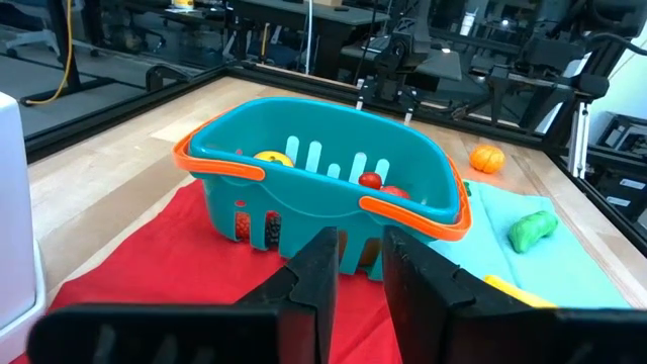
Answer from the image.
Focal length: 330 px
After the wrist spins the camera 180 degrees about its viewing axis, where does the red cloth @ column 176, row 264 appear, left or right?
Right.
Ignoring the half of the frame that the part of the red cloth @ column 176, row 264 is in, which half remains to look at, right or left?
Right.
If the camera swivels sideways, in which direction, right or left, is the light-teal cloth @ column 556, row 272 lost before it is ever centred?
Left.
